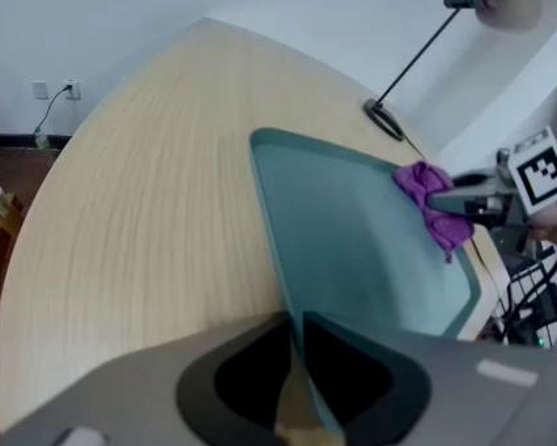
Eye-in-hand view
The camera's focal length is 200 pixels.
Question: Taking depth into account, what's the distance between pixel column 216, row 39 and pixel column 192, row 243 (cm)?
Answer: 48.8 centimeters

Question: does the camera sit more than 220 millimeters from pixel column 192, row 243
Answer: Nope

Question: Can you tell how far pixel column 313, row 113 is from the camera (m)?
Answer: 0.286 meters

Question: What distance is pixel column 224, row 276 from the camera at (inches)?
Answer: 4.3 inches

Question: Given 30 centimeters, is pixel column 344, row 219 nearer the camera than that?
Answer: Yep

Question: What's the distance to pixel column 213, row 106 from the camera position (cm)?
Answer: 18.7 centimeters

